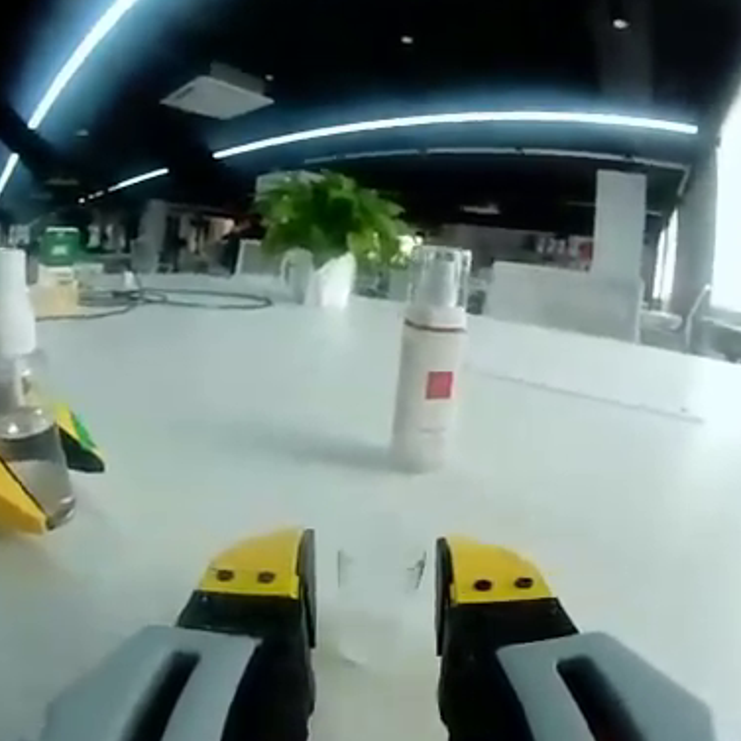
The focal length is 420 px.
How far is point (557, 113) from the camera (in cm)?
314.1
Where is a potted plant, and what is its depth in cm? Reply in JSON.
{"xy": [331, 225], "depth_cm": 84.0}
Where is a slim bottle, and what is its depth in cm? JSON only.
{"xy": [435, 323], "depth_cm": 21.1}
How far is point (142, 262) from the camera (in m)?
4.421
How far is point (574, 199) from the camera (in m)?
4.623
